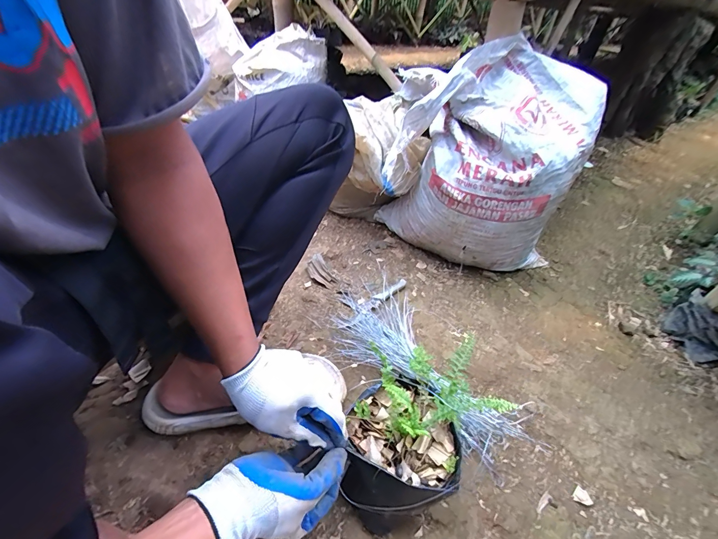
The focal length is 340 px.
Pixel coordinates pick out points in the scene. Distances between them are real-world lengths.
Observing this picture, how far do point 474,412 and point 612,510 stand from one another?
0.217 metres

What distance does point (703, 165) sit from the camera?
139.0cm

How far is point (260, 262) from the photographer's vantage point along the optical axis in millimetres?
459

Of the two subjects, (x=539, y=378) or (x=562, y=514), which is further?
(x=539, y=378)

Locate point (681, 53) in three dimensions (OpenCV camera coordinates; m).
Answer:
(1.271, -0.851, 1.345)

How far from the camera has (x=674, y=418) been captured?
23.65 inches

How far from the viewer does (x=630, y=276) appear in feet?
2.870

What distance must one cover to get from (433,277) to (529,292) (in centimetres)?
22.6

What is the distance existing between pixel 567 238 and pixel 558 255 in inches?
4.15

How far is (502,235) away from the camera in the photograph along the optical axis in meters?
0.730

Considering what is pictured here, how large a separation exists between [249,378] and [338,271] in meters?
0.463

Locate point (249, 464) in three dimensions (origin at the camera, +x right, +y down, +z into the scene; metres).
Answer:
(-0.112, 0.199, 0.348)

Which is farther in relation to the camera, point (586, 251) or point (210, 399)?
point (586, 251)

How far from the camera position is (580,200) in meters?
1.126

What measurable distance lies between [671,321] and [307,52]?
1203mm

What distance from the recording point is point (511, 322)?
74.0cm

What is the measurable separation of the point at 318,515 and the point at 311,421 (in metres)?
0.095

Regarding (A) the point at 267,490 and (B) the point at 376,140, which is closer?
(A) the point at 267,490

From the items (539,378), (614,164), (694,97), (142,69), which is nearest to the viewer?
(142,69)

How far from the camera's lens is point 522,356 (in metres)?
0.676

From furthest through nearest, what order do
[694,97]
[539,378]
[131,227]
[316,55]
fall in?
1. [694,97]
2. [316,55]
3. [539,378]
4. [131,227]

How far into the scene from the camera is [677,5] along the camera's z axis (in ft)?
4.072

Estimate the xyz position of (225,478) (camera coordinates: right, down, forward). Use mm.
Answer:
(-129, 201, 330)
